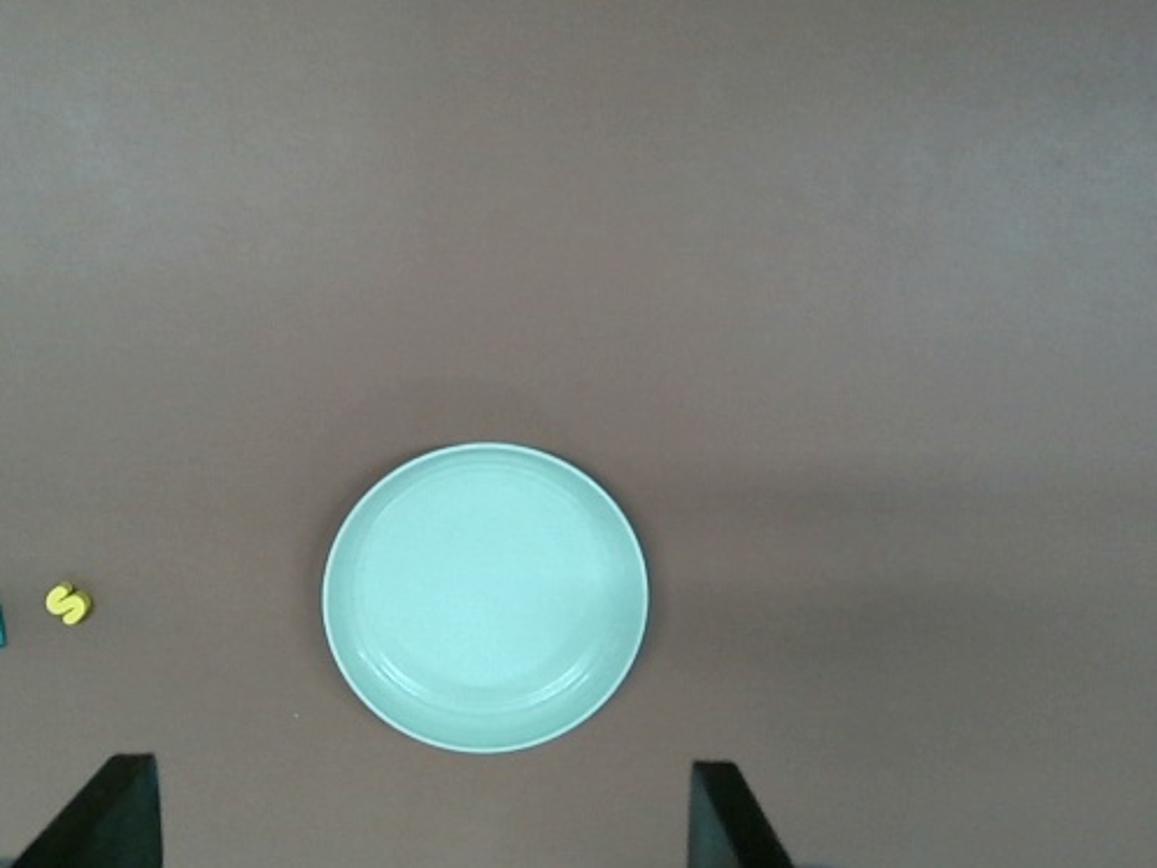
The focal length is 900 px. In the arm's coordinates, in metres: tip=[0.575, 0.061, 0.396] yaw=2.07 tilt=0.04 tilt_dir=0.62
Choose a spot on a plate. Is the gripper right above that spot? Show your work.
Plate: pixel (483, 589)
Where the gripper would land: (464, 454)
Error right in the image ≈ 0.010 m
Error up in the image ≈ -0.089 m
Image right, in the arm's axes = (cos(yaw), sin(yaw)) = (cos(2.07), sin(2.07)) = (-0.479, 0.878)
Image up, in the arm's axes = (-sin(yaw), cos(yaw)) = (-0.878, -0.479)
Move = error right × image right + error up × image up = 0.010 × (-0.479, 0.878) + (-0.089) × (-0.878, -0.479) = (0.073, 0.051) m
Goal = tip + move = (0.575, 0.061) + (0.073, 0.051) = (0.648, 0.112) m
Length of the move = √(0.073² + 0.051²) = 0.089 m
Lined up (within 0.02 m)? 0.089 ≥ 0.02, so no
